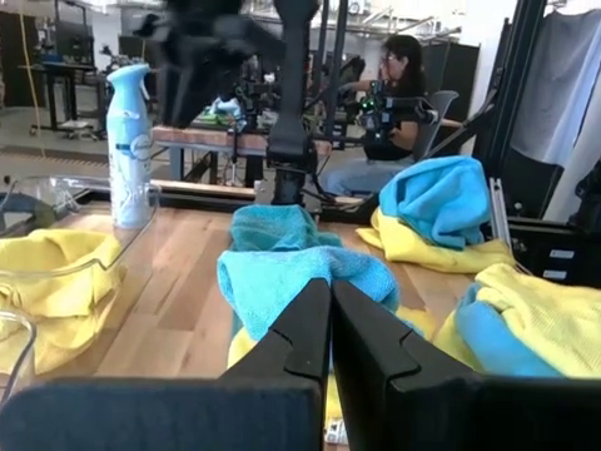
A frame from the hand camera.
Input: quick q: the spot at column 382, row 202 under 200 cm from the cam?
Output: Yes
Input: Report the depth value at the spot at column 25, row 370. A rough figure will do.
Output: I'd say 31 cm.
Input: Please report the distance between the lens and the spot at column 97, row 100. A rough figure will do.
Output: About 467 cm.
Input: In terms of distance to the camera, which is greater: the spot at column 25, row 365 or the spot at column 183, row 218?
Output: The spot at column 183, row 218 lies farther out.
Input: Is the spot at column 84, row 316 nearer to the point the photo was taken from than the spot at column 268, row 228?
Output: Yes
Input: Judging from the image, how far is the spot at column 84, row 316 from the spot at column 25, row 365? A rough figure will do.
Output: About 6 cm apart.
